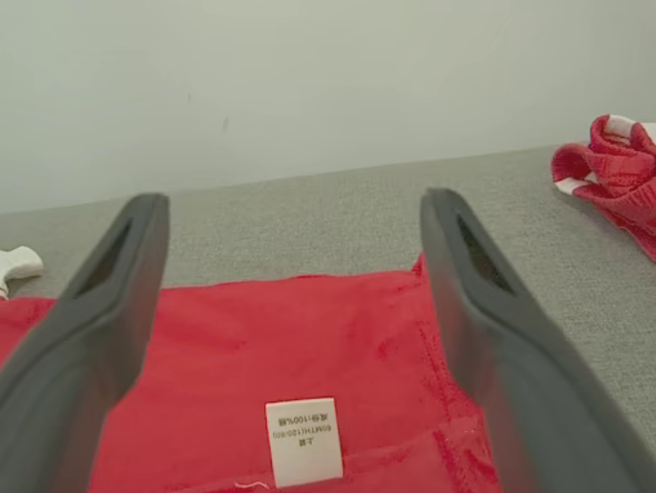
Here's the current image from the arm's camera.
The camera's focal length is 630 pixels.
1. Jaw opening for the white printed label near (307, 458)? A rough figure will do.
26 mm.
2. Report the depth value at the white printed label near (307, 458). A rough figure will do.
238 mm.
